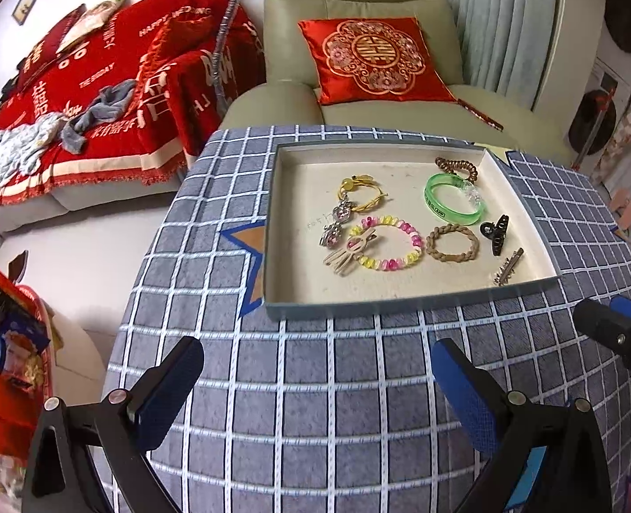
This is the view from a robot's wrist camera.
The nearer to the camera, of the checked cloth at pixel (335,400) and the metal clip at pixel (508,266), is the checked cloth.
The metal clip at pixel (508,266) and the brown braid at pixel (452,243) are 6.7 centimeters apart.
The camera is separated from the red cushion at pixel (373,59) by 62.2 centimeters.
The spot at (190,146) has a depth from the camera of 69.5 centimeters.
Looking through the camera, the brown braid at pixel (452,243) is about 25.3 centimeters away.
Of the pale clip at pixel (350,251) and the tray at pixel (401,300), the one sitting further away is the pale clip.
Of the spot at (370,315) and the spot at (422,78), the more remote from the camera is the spot at (422,78).
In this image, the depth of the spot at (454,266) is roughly 23.9 centimeters.
